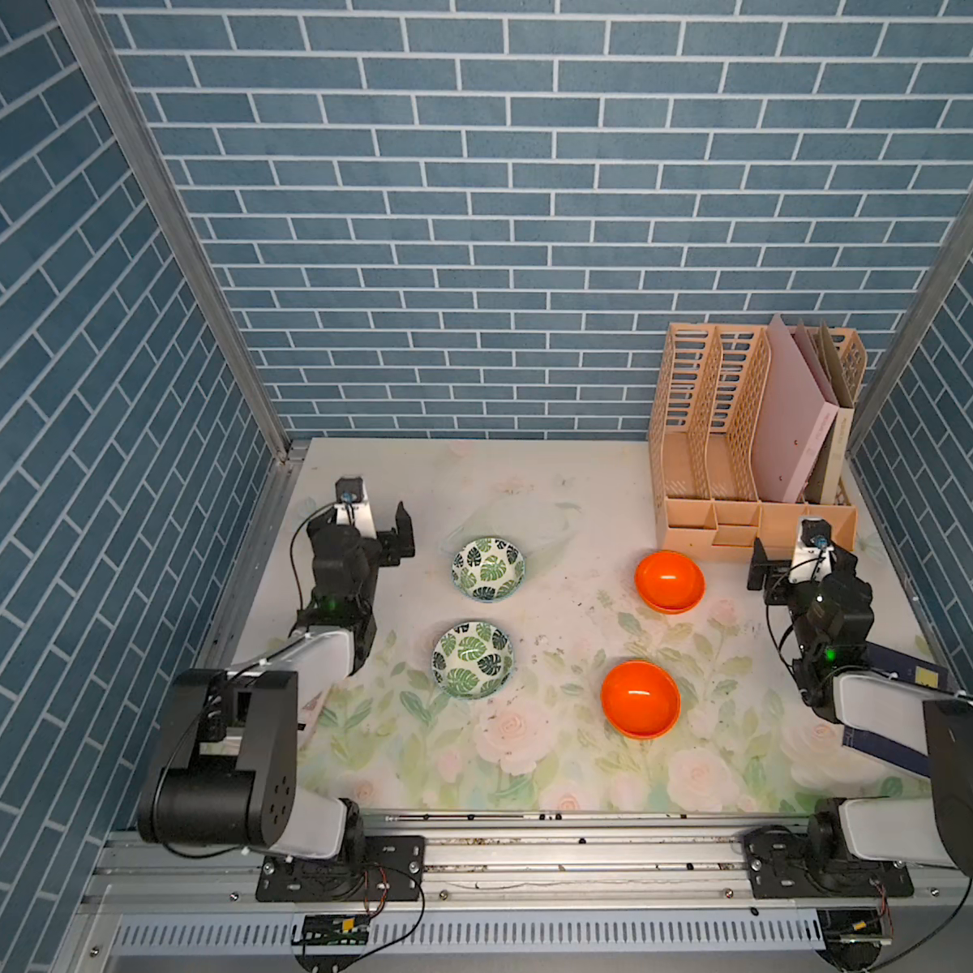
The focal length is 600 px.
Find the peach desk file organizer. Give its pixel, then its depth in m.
(853, 352), 1.045 m
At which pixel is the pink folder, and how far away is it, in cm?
(800, 409), 87.5 cm
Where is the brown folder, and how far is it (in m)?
(829, 467), 0.957 m
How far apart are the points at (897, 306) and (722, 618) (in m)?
0.623
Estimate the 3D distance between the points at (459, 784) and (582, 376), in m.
0.726
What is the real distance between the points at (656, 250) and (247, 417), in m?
0.818
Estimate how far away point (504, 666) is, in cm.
89.8
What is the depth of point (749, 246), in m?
0.949
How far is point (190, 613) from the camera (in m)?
0.959
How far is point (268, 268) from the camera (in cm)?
97.6
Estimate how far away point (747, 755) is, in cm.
85.0
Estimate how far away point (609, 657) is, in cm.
93.6
